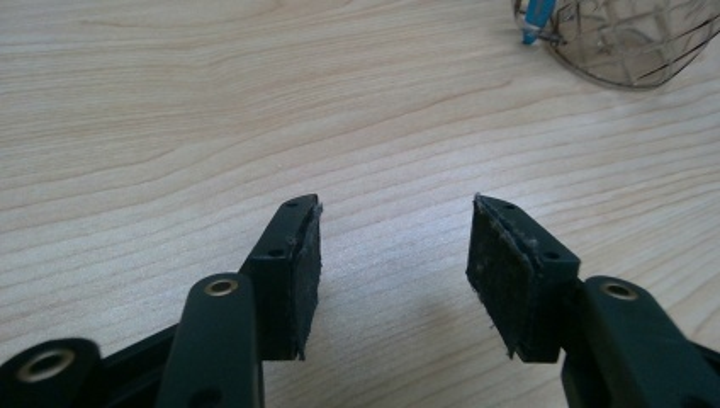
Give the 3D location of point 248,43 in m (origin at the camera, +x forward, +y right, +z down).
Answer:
(0.182, -0.055, -0.080)

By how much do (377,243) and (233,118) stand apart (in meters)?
0.081

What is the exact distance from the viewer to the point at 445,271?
12.3 cm

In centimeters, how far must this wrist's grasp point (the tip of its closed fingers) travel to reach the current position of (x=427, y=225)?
2.4

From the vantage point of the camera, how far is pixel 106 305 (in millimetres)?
108

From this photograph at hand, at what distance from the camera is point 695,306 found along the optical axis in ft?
0.406

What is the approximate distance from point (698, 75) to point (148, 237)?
0.278 metres

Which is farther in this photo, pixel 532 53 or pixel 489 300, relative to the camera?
pixel 532 53

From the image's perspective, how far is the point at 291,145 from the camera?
14.8cm

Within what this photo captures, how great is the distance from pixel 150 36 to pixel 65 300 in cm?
13.2

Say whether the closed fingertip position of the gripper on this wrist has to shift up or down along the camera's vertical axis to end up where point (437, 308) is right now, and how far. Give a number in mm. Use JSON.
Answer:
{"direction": "down", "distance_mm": 25}

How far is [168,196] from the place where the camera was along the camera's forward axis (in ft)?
0.426

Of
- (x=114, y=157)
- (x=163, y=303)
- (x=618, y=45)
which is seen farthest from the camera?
(x=618, y=45)

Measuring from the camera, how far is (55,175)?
130mm

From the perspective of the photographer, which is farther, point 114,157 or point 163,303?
point 114,157

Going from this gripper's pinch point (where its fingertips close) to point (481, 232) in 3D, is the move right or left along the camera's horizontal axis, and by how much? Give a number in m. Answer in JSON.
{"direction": "right", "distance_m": 0.021}

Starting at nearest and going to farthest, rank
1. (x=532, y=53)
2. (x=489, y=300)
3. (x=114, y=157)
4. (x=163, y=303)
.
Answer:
1. (x=489, y=300)
2. (x=163, y=303)
3. (x=114, y=157)
4. (x=532, y=53)

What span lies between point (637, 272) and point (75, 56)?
247 mm

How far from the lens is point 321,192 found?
0.447ft

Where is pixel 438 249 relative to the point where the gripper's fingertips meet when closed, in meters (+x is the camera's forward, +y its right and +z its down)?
(0.014, 0.018, 0.008)

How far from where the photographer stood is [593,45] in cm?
17.7

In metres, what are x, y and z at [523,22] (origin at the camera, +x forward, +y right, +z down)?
(0.192, 0.086, -0.095)

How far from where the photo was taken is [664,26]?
0.157 meters

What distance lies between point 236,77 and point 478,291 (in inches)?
5.36

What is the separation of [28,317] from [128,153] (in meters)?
0.062

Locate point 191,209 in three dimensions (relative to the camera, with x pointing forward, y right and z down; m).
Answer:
(0.128, -0.059, 0.002)

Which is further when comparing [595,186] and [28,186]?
[595,186]
